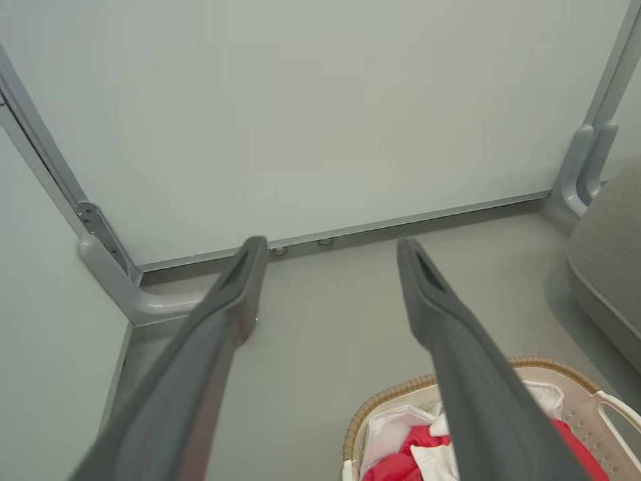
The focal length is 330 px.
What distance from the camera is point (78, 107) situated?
43.7 centimetres

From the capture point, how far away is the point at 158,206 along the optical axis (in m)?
0.56

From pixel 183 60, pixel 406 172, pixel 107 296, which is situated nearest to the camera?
pixel 183 60

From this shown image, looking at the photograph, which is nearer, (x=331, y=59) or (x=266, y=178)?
(x=331, y=59)

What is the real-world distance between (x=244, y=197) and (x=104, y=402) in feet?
1.21

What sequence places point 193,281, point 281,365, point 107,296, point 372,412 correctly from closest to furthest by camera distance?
point 372,412 < point 107,296 < point 281,365 < point 193,281

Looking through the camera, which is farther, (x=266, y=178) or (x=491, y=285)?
(x=491, y=285)

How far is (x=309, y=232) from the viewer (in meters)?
0.67

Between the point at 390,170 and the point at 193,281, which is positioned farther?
the point at 193,281

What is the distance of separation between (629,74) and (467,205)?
38.9 cm

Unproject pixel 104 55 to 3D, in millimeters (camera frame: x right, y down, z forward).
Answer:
(-280, -240, 406)

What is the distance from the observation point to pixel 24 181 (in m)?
0.35

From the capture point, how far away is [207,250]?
2.123 feet

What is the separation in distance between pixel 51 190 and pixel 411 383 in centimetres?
49.5

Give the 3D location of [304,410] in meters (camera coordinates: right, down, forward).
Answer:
(-0.022, 0.258, 0.500)

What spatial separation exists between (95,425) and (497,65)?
798mm

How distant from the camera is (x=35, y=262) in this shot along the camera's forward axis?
0.35 m

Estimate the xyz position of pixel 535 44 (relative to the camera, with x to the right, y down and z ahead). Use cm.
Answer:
(36.1, -32.8, 51.4)

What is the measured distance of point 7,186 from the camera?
1.075 feet

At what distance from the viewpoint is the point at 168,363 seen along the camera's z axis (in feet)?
0.22

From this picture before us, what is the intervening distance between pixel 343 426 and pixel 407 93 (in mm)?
529

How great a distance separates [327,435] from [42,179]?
50.4 centimetres

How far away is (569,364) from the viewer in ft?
1.69
